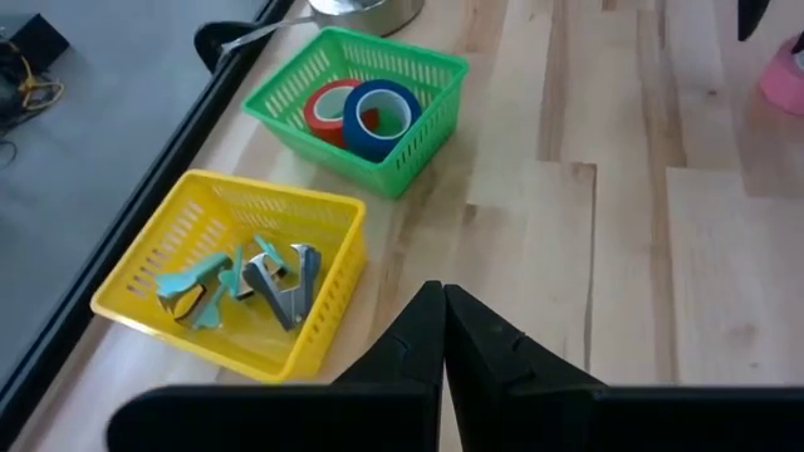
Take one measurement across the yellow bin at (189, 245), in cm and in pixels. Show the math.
True span ≈ 15.5 cm
Edges: (147, 223), (347, 306)
Span in the image = √((347 - 147)² + (306 - 223)²) = 217 px
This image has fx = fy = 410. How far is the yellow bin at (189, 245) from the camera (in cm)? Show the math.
Distance from the camera = focal length × true span / span in the image = 410 × 15.5 / 217 = 29.3 cm
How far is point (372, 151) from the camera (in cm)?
31.6
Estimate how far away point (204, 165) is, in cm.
40.6
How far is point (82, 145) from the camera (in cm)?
198.4
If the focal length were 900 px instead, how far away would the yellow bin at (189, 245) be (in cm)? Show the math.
Distance from the camera = focal length × true span / span in the image = 900 × 15.5 / 217 = 64.3 cm
